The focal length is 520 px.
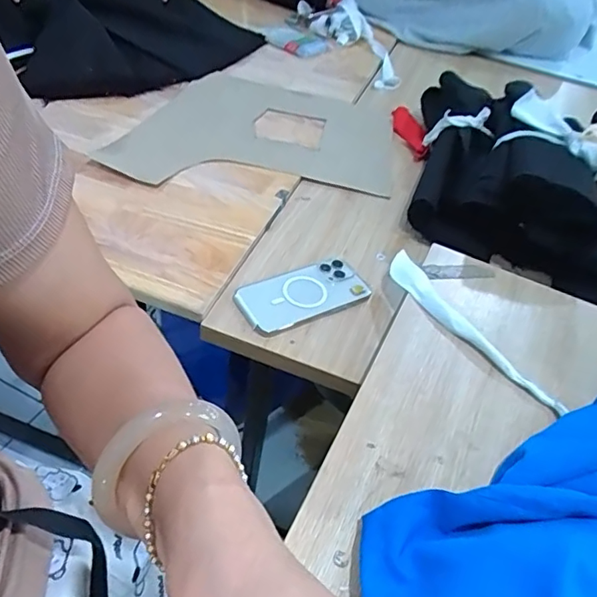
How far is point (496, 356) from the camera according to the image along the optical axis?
21.33 inches

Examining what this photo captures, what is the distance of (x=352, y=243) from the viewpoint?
0.731m

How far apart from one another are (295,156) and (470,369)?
0.499 m

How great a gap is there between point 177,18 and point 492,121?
0.744m

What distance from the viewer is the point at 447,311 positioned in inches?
23.00

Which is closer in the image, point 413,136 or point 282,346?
point 282,346

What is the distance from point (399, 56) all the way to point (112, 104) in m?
0.740

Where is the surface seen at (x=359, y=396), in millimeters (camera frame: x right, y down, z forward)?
(57, 92, 483)

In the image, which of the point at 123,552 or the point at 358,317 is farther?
the point at 358,317

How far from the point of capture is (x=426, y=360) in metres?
0.526

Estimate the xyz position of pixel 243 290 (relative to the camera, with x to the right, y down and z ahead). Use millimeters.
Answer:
(-66, -9, 617)

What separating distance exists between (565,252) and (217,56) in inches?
32.80

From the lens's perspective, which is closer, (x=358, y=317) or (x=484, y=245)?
(x=358, y=317)

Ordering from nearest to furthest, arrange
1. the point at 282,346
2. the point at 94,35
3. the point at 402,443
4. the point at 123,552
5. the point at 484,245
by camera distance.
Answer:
the point at 123,552 → the point at 402,443 → the point at 282,346 → the point at 484,245 → the point at 94,35

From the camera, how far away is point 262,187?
771 mm

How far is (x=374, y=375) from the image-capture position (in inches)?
20.20

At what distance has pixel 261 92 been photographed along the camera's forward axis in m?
0.977

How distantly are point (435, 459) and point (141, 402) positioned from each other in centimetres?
30.2

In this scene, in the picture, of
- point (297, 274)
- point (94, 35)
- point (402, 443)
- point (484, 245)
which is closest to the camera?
point (402, 443)

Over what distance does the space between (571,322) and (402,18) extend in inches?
38.75

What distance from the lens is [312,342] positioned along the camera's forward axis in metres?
0.582

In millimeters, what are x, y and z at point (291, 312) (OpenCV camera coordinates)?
(-8, 16, 605)

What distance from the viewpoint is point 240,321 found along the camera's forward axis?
0.594 meters
